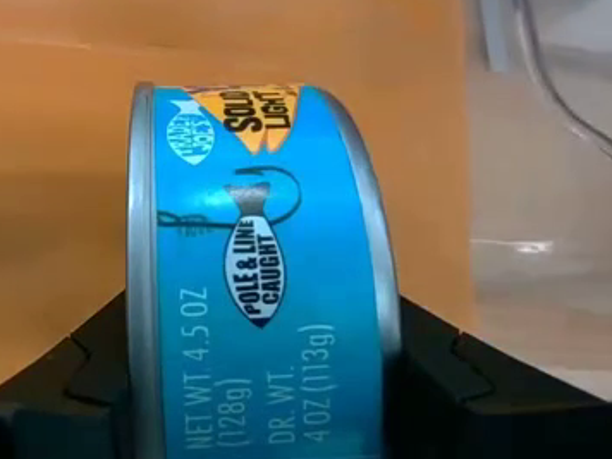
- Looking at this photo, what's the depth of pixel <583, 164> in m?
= 0.251
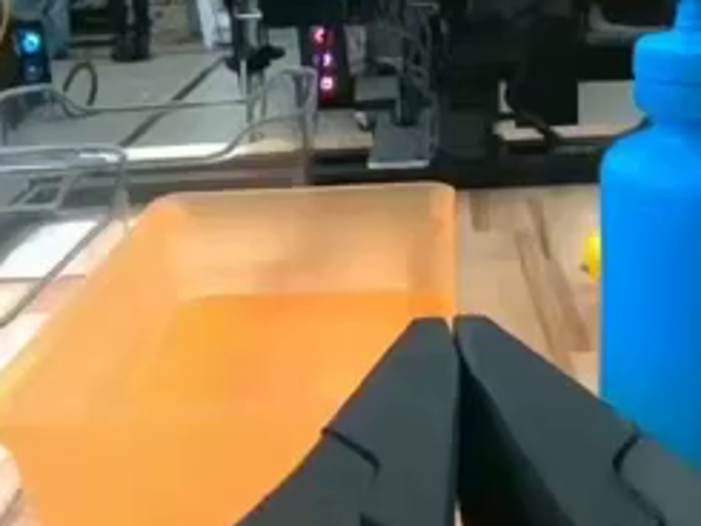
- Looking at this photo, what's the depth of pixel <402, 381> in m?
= 0.087
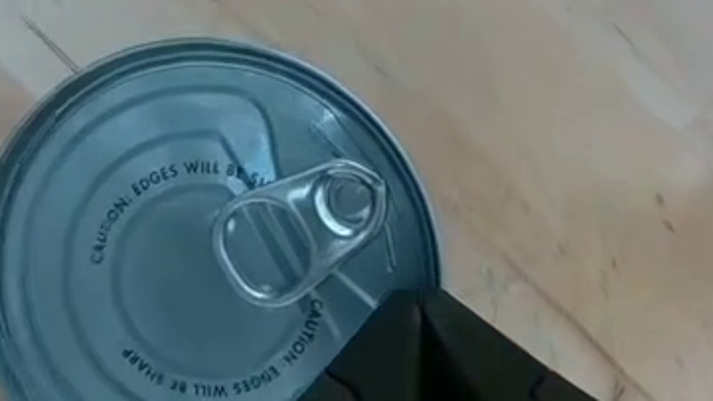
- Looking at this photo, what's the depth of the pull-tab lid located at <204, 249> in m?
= 0.118
